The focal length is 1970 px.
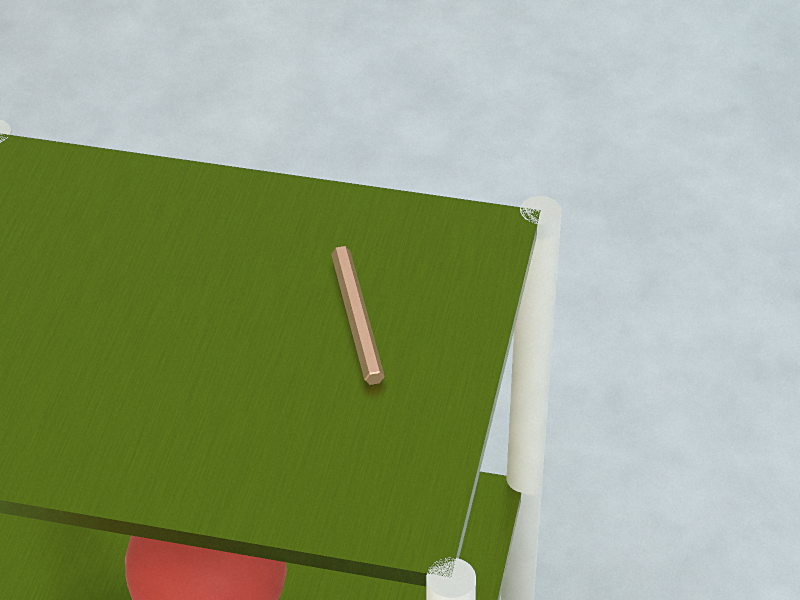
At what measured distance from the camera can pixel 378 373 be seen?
34.59 inches

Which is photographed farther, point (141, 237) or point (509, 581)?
point (509, 581)

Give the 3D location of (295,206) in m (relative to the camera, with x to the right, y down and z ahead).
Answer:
(-0.051, -0.046, 0.966)

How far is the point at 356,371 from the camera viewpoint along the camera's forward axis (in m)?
0.889

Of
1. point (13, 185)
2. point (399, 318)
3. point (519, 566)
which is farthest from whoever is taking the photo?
point (519, 566)

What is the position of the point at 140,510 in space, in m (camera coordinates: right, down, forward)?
(-0.110, 0.089, 0.835)

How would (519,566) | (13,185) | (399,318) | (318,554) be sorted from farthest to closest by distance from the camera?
(519,566) > (13,185) > (399,318) > (318,554)

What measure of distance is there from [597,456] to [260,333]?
1.792 feet

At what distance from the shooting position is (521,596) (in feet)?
3.856

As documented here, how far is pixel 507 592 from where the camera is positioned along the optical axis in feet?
3.860

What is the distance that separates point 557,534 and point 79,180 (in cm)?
51.1

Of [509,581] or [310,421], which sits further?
[509,581]

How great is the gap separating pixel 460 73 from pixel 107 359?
0.859m

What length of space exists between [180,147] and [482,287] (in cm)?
75.6

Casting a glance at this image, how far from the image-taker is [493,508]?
1097 mm

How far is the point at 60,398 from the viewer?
87.9cm

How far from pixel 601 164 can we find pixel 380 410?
2.574ft

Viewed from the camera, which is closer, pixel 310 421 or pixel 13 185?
pixel 310 421

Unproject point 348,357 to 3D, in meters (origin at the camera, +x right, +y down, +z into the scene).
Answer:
(-0.023, 0.026, 0.895)

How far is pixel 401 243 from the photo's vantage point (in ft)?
3.107

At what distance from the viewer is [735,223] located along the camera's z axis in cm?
157.0

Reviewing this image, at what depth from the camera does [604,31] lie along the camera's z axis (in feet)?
5.721

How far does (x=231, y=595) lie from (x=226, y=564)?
16 millimetres
